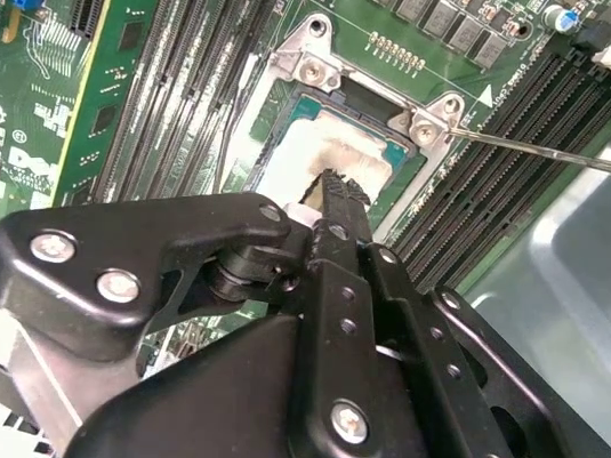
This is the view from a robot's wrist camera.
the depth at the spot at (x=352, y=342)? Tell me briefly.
Close to 7.9 cm.
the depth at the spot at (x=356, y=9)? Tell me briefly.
Close to 14.8 cm.
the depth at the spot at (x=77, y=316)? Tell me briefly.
Close to 6.3 cm.
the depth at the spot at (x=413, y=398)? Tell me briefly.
Close to 8.2 cm.
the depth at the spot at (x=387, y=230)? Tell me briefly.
Close to 19.2 cm.
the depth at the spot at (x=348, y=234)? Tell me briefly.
Close to 12.5 cm.
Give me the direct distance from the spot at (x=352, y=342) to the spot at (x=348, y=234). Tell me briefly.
About 5.0 cm, straight-line.
